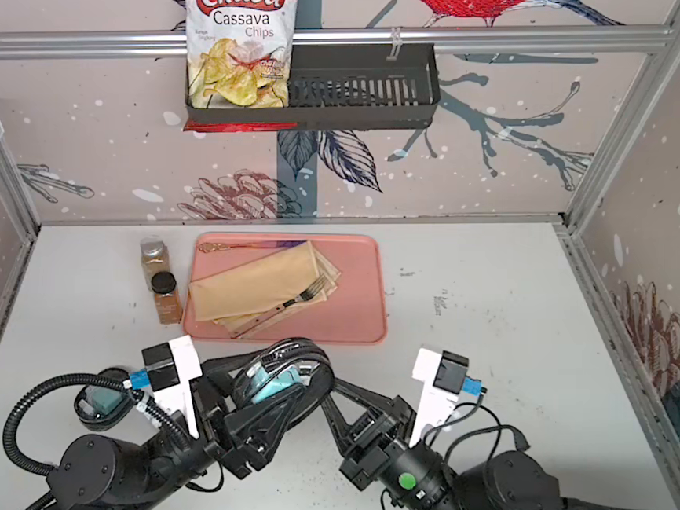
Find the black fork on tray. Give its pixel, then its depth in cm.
(312, 289), 109.6 cm
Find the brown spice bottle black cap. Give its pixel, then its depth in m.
(167, 299), 1.010 m
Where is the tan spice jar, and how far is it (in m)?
(155, 258), 1.056 m
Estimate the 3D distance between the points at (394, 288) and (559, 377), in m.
0.326
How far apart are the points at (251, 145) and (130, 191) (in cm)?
28.6
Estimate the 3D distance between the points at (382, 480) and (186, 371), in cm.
21.4
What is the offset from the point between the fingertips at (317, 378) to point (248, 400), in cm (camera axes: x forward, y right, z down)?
-4.3, -6.8, 1.2
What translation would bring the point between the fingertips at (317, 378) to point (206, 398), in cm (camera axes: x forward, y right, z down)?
-2.2, -10.9, 1.6
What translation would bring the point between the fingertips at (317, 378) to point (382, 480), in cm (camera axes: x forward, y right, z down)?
-3.3, 5.9, 9.0
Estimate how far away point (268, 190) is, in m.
1.222
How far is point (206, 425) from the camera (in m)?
0.536
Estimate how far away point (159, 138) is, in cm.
111.3
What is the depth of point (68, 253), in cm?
121.1
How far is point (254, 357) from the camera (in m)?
0.582
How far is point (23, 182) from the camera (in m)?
1.194
